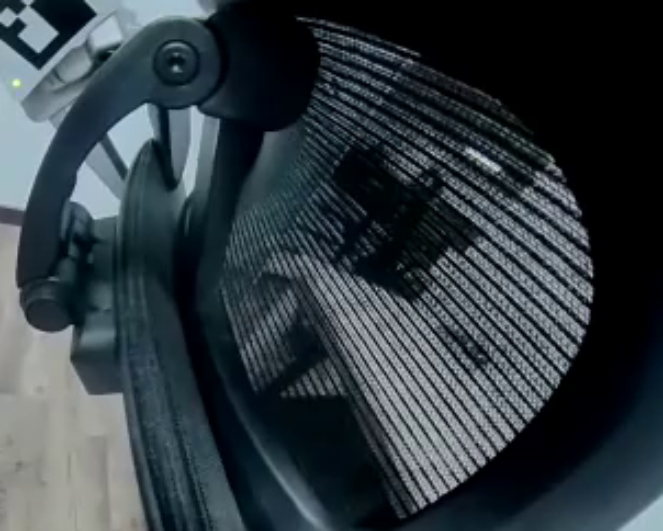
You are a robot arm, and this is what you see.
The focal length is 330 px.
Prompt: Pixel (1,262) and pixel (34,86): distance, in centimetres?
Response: 134.9 centimetres

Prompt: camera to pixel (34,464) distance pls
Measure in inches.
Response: 20.0 inches

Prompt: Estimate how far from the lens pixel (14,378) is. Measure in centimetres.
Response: 64.2 centimetres

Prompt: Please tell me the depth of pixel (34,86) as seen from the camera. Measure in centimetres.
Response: 16.2 centimetres

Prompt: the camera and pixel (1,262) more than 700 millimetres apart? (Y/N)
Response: Y

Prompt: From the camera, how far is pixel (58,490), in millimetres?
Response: 504 millimetres

